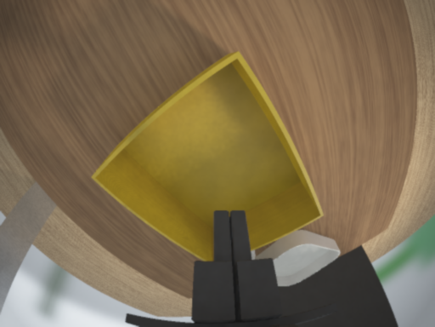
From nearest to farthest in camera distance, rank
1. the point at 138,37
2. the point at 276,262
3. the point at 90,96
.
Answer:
the point at 138,37, the point at 90,96, the point at 276,262

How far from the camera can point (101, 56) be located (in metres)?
0.167

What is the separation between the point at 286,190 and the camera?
0.281 metres

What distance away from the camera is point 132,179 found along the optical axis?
0.220 meters

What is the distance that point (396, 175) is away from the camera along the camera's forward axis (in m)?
0.291

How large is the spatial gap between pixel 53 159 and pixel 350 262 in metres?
1.166

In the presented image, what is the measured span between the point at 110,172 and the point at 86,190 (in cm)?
14.8

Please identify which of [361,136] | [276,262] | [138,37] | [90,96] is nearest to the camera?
[138,37]

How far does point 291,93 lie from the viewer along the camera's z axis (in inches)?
8.04

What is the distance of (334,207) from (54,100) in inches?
20.94

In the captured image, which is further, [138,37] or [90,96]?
[90,96]

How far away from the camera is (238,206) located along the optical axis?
0.976 ft

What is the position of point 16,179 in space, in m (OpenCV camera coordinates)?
(-2.472, 0.204, 1.295)

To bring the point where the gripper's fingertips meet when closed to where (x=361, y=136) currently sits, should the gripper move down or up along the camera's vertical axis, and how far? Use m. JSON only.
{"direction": "up", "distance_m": 0.086}

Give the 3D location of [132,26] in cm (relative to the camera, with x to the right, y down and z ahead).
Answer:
(-9.5, -15.5, 15.3)

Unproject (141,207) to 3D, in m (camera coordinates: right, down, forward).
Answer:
(-0.092, 0.054, 0.207)

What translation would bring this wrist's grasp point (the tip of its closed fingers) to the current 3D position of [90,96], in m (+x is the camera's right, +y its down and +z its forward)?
(-0.176, -0.130, 0.054)

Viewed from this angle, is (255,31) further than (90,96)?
No

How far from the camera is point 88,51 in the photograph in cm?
16.1

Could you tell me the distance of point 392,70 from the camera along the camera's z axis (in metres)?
0.172

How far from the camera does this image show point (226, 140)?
0.765 feet

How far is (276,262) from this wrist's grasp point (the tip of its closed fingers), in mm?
382

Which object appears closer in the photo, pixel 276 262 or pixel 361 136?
pixel 361 136

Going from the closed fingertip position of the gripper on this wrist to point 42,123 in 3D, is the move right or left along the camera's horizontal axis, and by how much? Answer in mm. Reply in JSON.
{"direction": "left", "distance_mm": 298}

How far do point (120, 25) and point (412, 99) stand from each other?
0.484m

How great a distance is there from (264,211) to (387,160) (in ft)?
0.934

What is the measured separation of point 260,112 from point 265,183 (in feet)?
0.364
